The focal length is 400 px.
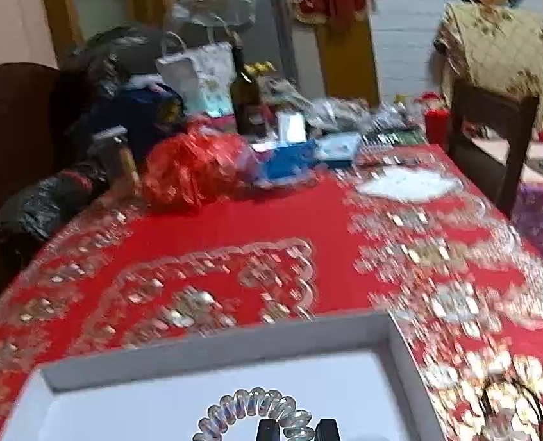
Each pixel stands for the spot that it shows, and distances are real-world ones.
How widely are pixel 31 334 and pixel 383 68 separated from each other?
2650 millimetres

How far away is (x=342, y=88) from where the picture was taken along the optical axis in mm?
2626

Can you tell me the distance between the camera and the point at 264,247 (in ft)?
1.732

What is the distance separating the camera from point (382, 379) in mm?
278

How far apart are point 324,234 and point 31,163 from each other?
3.925 ft

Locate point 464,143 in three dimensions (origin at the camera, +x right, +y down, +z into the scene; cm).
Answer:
(45.1, -21.1, 86.8)

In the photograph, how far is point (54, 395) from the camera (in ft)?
1.081

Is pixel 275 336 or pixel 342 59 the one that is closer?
pixel 275 336

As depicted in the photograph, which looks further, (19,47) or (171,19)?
(171,19)

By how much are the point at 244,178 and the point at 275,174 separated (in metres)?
0.067

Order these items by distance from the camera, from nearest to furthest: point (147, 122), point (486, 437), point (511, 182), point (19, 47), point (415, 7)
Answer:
point (486, 437) → point (511, 182) → point (147, 122) → point (19, 47) → point (415, 7)

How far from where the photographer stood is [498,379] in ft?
0.828

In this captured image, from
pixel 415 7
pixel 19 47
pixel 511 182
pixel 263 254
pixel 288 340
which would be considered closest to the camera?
pixel 288 340

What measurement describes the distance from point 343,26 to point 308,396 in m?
2.636

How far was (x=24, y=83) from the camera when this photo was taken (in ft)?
4.155

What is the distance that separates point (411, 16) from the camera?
2.358 m

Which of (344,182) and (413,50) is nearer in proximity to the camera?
(344,182)

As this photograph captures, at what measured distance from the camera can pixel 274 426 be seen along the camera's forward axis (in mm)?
104

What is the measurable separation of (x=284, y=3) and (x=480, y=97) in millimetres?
1402

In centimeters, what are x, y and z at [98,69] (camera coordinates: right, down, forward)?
(-58.3, -56.0, 122.0)

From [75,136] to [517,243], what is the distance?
3.103 feet

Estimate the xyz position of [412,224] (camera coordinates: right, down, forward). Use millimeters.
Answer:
(190, -1, 520)

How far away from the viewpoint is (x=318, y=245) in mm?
508
